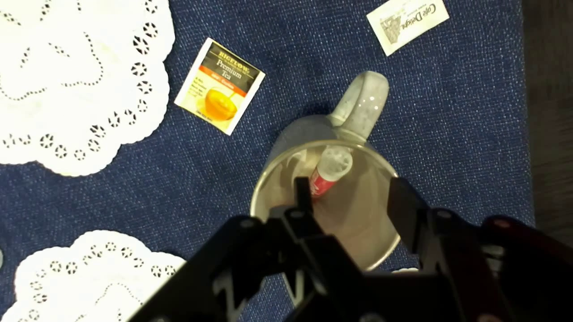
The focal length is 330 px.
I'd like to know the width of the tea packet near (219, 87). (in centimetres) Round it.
Approx. 6 cm.
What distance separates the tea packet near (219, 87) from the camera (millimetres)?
Approx. 284 mm.
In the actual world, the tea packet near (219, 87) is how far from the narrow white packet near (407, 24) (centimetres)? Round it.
Approx. 16 cm.
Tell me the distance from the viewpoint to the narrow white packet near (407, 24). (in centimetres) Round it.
Approx. 27 cm.
